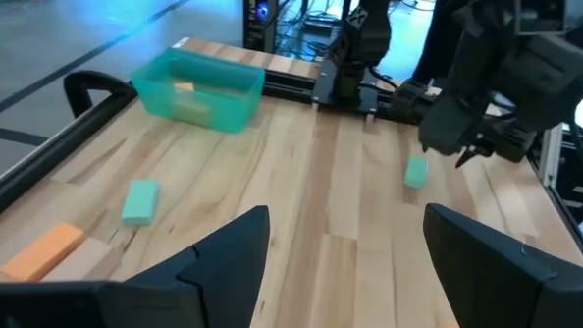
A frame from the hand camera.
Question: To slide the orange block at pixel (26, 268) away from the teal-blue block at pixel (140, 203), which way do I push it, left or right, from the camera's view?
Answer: Left.

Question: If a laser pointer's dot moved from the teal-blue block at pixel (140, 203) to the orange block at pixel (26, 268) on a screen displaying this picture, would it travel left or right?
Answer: Left.

